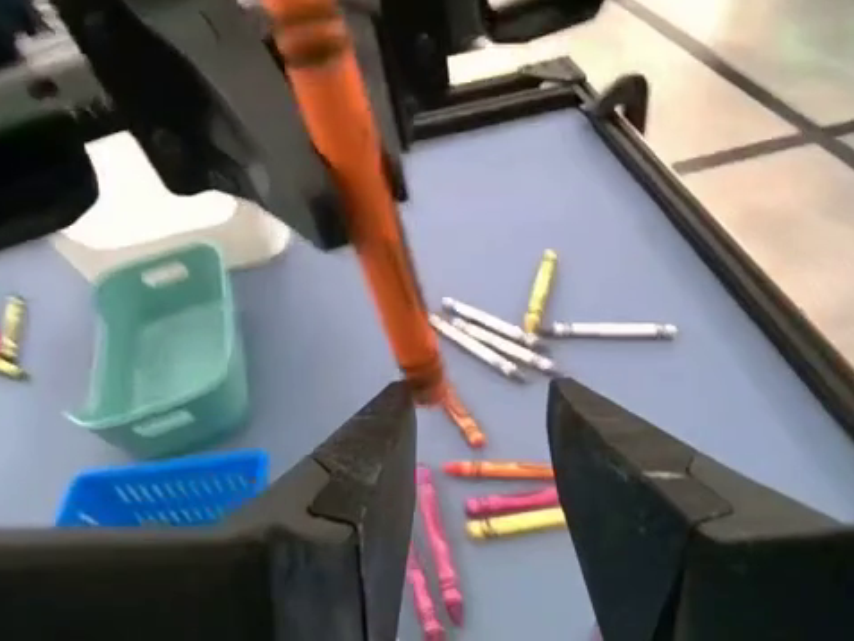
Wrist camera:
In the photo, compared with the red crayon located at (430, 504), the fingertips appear higher.
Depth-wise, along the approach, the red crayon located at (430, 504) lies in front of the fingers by 6.9 inches.
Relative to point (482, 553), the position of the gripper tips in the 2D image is higher.
